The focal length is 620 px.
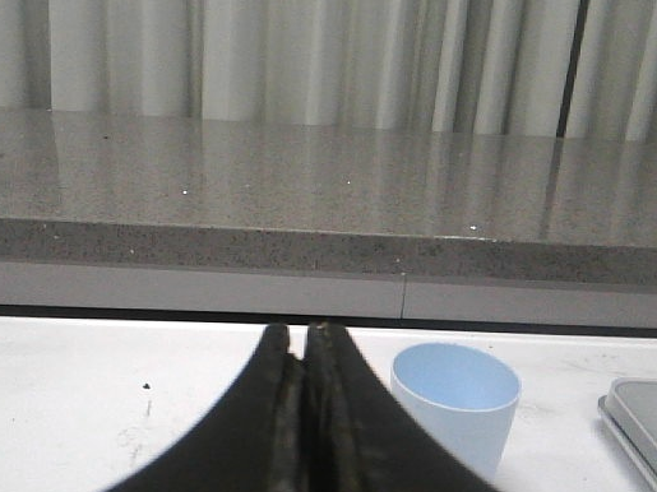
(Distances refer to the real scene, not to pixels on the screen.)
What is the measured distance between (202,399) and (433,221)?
28.7cm

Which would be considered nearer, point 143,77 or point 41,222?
point 41,222

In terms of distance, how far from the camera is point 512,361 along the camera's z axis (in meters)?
0.569

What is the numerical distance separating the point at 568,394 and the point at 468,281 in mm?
134

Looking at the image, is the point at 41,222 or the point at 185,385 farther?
the point at 41,222

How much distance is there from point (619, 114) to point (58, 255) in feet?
3.009

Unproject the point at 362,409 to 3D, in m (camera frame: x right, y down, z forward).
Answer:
(0.005, 0.023, 0.087)

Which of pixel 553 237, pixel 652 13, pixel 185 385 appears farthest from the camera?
pixel 652 13

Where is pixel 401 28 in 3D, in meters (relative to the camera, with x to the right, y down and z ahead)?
(0.113, -0.339, 0.972)

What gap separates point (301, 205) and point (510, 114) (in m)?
0.579

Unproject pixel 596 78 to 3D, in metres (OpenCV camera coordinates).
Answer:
(0.441, -0.277, 1.043)

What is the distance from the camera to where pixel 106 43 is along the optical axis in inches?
40.24

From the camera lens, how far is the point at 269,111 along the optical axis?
3.477 ft

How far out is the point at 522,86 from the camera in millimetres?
1056

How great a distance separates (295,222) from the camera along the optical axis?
0.594 m

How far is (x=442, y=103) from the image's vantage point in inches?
40.61

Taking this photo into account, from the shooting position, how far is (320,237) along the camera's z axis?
57.6 cm

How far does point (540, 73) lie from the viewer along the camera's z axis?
1053 mm

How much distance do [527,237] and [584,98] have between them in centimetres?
56.4

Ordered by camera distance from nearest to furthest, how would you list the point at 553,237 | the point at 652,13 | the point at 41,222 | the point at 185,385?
the point at 185,385 < the point at 41,222 < the point at 553,237 < the point at 652,13

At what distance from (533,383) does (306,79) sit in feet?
2.125

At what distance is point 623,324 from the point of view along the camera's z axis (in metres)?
0.634

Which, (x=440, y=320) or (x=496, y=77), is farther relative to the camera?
(x=496, y=77)
